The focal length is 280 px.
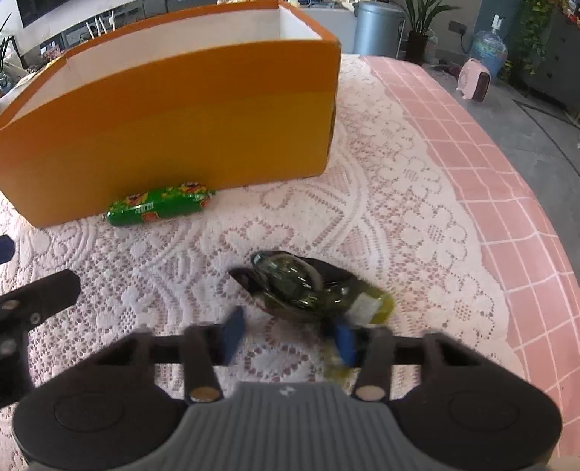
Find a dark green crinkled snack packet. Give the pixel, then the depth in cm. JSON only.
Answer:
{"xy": [303, 289], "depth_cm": 12.7}

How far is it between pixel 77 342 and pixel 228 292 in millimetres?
120

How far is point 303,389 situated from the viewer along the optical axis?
59 mm

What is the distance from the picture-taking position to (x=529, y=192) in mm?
241

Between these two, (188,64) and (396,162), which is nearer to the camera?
(188,64)

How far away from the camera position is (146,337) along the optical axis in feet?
0.273

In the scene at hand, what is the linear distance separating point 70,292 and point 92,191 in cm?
12.2

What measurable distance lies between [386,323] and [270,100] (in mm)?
157

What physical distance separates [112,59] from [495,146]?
51.1 cm

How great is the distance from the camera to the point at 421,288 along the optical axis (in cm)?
17.6

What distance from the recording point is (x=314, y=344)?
156 millimetres

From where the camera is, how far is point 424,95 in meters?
0.344

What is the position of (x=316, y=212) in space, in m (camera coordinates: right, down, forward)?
(0.019, -0.017, 0.211)

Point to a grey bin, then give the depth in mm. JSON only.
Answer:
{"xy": [377, 28], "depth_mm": 1092}

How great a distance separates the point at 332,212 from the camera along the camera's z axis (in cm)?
21.1

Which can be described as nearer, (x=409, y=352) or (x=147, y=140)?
(x=409, y=352)

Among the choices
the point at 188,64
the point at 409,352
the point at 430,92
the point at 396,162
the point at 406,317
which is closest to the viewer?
the point at 409,352

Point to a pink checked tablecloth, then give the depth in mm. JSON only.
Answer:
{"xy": [519, 202], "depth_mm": 229}

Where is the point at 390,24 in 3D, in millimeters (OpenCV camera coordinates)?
(499, -1063, 1053)

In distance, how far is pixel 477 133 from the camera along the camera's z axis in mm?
300
